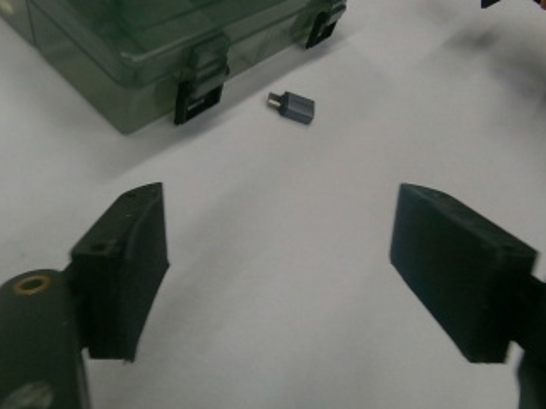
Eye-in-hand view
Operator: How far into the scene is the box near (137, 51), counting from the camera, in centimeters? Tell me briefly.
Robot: The estimated depth of the box near (137, 51) from the camera is 13.0 cm.
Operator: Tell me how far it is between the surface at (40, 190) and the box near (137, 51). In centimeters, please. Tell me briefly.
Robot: The box near (137, 51) lies at a distance from the surface at (40, 190) of about 6.6 cm.
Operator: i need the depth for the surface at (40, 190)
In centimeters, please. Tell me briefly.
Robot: The surface at (40, 190) has a depth from the camera of 13.8 cm.
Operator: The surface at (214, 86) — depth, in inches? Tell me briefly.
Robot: Relative to the camera, the surface at (214, 86) sits at a depth of 6.6 in.
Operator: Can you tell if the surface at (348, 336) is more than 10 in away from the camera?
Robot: No.
